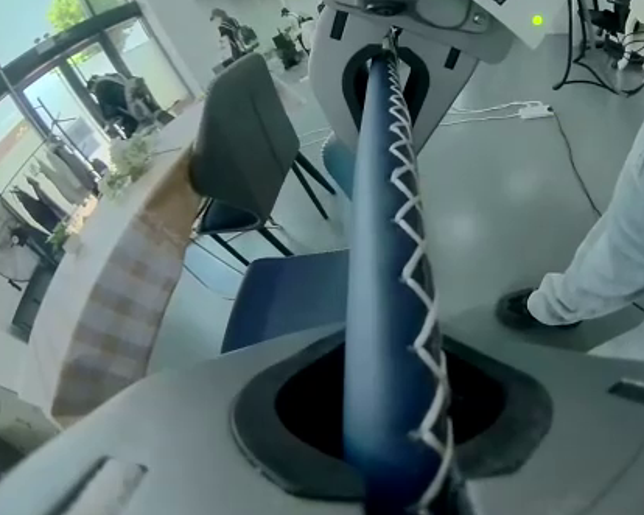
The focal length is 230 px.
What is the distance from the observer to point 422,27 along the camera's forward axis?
0.240 feet

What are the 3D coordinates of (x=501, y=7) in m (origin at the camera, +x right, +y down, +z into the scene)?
(0.061, -0.090, 0.038)

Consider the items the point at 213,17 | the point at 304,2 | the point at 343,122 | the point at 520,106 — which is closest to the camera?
the point at 343,122

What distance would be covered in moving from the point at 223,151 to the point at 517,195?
1.169 meters

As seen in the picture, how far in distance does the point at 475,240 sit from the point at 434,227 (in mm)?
195

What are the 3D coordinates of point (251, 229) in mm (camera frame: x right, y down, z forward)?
(-234, -87, 782)

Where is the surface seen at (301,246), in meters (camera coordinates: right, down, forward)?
(-0.115, -0.057, 1.302)

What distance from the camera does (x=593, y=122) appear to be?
65.3 centimetres

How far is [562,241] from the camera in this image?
0.629m

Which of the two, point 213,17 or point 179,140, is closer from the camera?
point 179,140

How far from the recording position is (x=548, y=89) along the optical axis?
36.02 inches

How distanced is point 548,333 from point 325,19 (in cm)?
97.1

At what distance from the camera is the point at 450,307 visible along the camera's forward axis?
0.795m

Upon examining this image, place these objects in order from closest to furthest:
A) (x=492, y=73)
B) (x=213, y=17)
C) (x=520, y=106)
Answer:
(x=520, y=106) → (x=492, y=73) → (x=213, y=17)

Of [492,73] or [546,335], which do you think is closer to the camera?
[546,335]

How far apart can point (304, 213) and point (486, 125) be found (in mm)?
1298

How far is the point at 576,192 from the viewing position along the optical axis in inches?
25.25

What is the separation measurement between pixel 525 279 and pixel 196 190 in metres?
1.103

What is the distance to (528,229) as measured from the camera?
28.76 inches

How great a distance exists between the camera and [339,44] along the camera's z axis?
9.3 centimetres

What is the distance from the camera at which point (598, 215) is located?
553mm

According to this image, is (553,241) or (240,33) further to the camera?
(240,33)

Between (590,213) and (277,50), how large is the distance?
732.1cm
